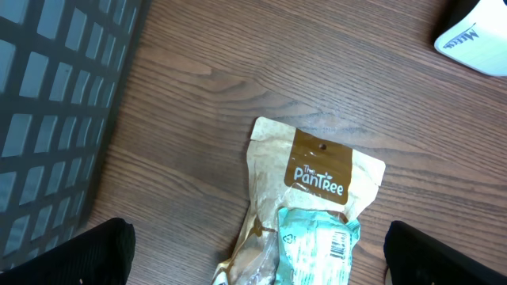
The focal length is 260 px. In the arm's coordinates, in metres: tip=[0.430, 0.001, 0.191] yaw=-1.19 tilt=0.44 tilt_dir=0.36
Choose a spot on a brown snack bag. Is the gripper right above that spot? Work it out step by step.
Brown snack bag: at (310, 174)
Where the gripper would land: (251, 174)
Gap right in the picture ≈ 0.060 m
Gap up in the picture ≈ 0.001 m
Picture right, in the arm's axes = (cos(yaw), sin(yaw)) = (cos(-1.19), sin(-1.19)) = (0.372, -0.928)
Picture up, in the arm's axes = (-sin(yaw), cos(yaw)) = (0.928, 0.372)
Move = gap right · picture right + gap up · picture up = 0.060 · (0.372, -0.928) + 0.001 · (0.928, 0.372) = (0.023, -0.055) m
New position = tip + move = (0.430, 0.001) + (0.023, -0.055) = (0.453, -0.054) m
Length of the move = √(0.023² + (-0.055)²) = 0.060 m
Lined up (within 0.02 m)? 0.060 ≥ 0.02, so no
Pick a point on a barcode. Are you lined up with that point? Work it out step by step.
Barcode: at (338, 244)
Where the gripper would land: (251, 174)
Gap right in the picture ≈ 0.081 m
Gap up in the picture ≈ -0.061 m
Picture right, in the arm's axes = (cos(yaw), sin(yaw)) = (cos(-1.19), sin(-1.19)) = (0.372, -0.928)
Picture up, in the arm's axes = (-sin(yaw), cos(yaw)) = (0.928, 0.372)
Move = gap right · picture right + gap up · picture up = 0.081 · (0.372, -0.928) + (-0.061) · (0.928, 0.372) = (-0.026, -0.098) m
New position = tip + move = (0.430, 0.001) + (-0.026, -0.098) = (0.404, -0.097) m
Length of the move = √((-0.026)² + (-0.098)²) = 0.101 m
Lined up (within 0.02 m)? 0.101 ≥ 0.02, so no
